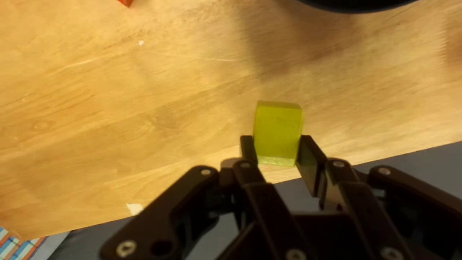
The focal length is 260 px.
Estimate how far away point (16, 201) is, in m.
0.404
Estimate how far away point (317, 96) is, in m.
0.268
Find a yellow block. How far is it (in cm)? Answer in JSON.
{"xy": [278, 131], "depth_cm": 16.2}
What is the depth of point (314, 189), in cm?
13.9
